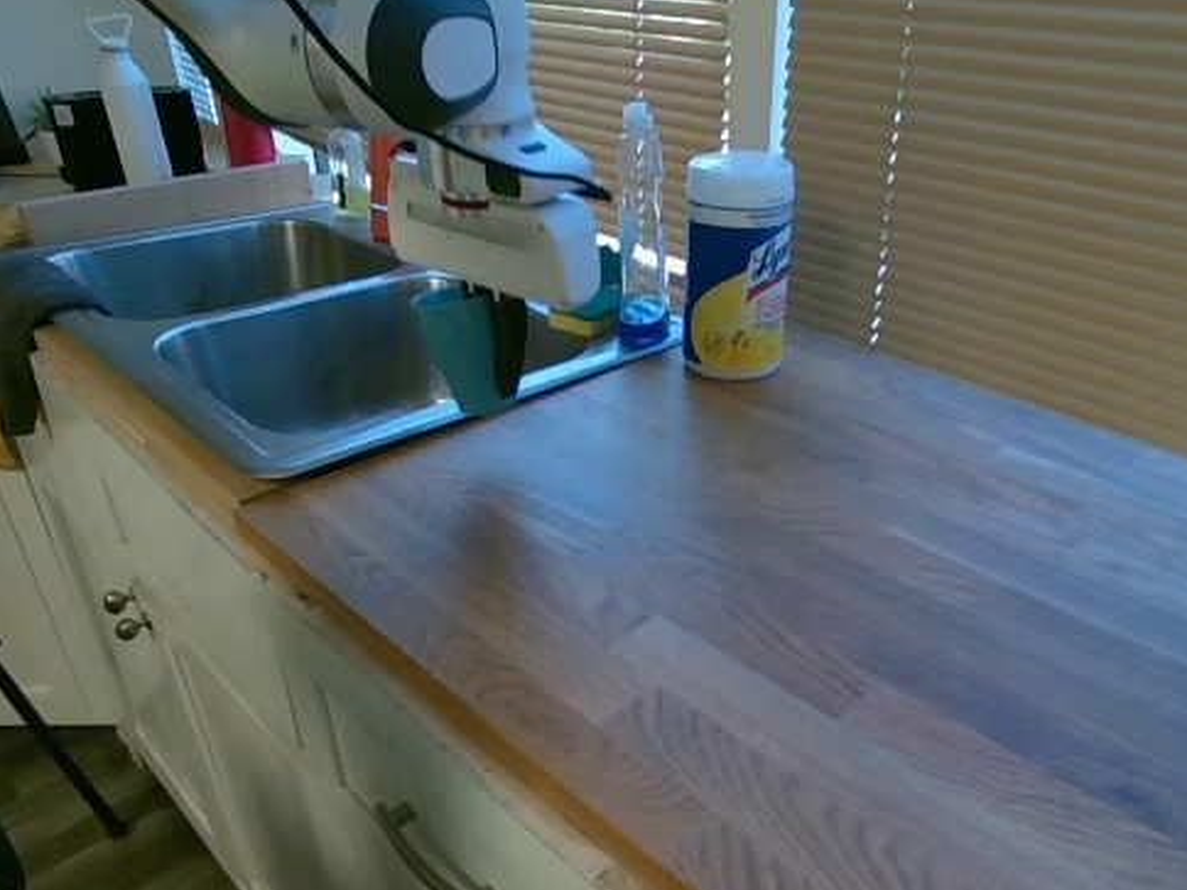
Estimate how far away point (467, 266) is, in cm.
74.4
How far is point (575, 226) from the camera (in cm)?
67.1
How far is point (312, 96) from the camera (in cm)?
58.3
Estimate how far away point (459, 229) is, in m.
0.730
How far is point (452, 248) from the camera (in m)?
0.746
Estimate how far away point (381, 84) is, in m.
0.555
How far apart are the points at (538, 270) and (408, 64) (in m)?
0.174
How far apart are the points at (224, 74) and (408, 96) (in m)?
0.130
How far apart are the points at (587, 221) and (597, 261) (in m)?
0.029
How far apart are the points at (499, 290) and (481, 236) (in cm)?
4.4
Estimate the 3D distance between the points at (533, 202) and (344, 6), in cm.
16.0
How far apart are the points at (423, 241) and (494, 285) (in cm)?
7.4
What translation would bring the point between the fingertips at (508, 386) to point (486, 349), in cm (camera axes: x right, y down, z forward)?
-1.4, -2.7, -2.2
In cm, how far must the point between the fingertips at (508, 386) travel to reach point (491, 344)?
4.3
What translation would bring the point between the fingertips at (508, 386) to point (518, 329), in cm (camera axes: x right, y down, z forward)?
1.4, -4.0, -3.8
